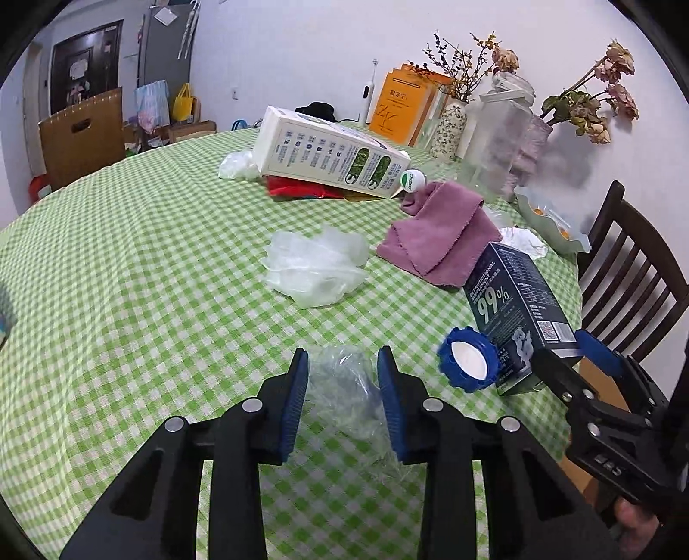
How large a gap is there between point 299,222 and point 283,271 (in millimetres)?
110

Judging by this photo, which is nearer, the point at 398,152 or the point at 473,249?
the point at 473,249

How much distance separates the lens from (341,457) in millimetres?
132

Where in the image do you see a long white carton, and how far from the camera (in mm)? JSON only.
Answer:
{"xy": [332, 157], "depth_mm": 281}

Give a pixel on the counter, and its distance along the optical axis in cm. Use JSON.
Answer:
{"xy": [129, 267], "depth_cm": 18.7}

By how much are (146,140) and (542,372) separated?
9.236ft

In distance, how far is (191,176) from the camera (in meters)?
0.321

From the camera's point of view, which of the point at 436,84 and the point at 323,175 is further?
the point at 436,84

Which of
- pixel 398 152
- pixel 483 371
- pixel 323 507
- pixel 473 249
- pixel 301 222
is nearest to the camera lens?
pixel 323 507

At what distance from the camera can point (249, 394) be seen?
0.486 feet

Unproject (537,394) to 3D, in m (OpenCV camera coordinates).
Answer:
(0.181, 0.097, 0.180)

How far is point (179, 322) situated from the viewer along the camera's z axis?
0.559 feet

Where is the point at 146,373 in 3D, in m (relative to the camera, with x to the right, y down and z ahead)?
(-0.131, 0.057, 0.136)

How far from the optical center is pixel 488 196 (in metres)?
0.480

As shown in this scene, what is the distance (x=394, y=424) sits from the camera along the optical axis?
75 mm

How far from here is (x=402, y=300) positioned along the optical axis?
0.230m

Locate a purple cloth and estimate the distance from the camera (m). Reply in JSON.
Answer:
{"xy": [439, 235], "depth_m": 0.254}

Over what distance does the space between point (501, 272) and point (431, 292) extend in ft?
0.233

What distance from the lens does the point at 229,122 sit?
1498 mm

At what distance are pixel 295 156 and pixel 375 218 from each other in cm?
12.3

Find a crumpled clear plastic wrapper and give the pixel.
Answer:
(340, 388)
